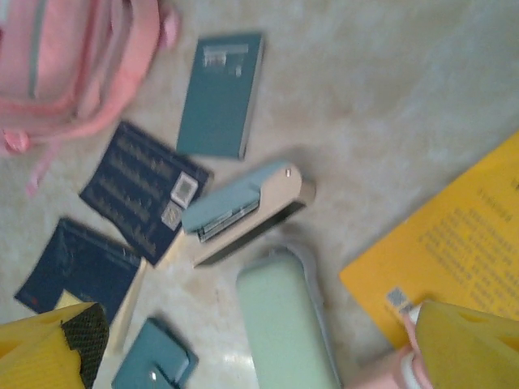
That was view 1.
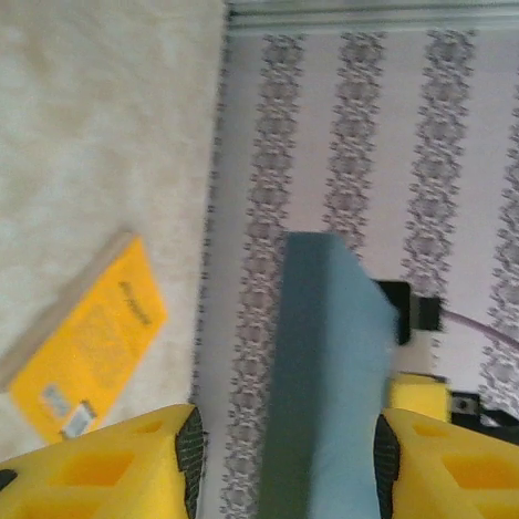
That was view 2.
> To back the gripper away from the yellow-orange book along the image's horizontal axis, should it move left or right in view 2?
Right
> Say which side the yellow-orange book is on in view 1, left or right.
Right
